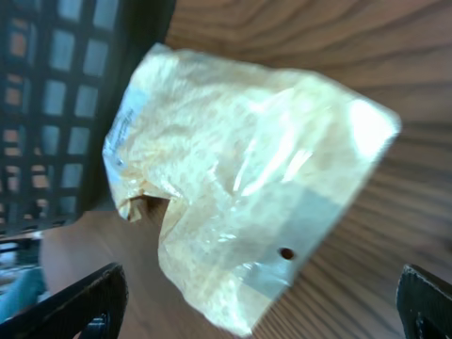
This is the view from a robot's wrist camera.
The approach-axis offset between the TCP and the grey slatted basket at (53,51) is 15.5 cm.
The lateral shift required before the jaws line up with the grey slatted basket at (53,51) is 14.7 cm to the left.
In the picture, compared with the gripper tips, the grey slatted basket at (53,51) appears higher.
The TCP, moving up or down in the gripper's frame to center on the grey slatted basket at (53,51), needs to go 5.8 cm up.
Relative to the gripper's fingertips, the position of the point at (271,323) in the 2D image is lower.
